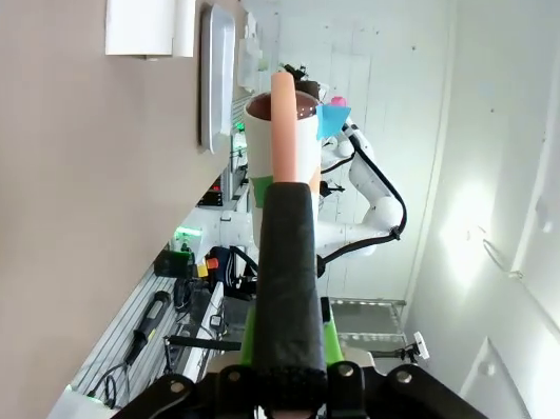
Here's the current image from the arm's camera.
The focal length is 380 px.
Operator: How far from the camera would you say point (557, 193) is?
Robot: 6.3 ft
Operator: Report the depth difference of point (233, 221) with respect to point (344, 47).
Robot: -8.0 ft
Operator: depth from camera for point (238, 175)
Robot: 8.2 ft
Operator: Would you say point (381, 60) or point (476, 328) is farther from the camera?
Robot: point (381, 60)
